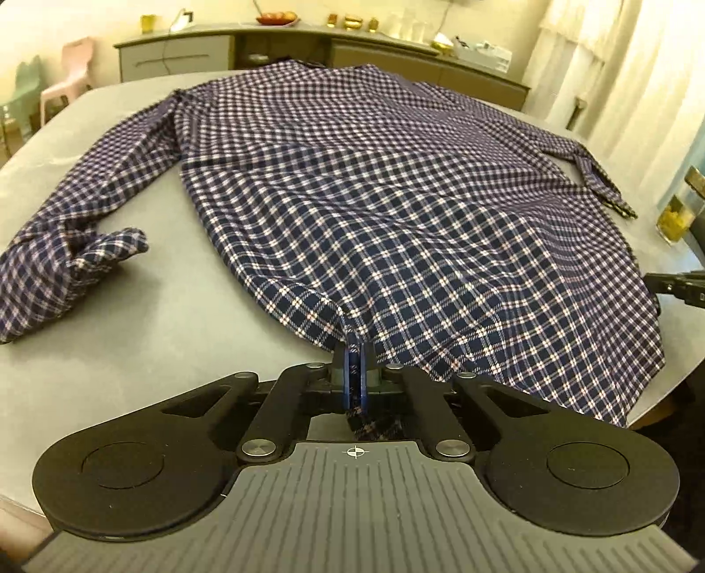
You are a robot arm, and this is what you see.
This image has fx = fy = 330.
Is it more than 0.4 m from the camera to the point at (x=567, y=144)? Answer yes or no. yes
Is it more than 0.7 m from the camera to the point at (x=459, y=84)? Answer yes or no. yes
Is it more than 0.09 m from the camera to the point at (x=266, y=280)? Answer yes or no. yes
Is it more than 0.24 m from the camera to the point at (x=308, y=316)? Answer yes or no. no
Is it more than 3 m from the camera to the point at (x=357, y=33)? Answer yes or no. no
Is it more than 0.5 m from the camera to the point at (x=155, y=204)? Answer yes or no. no
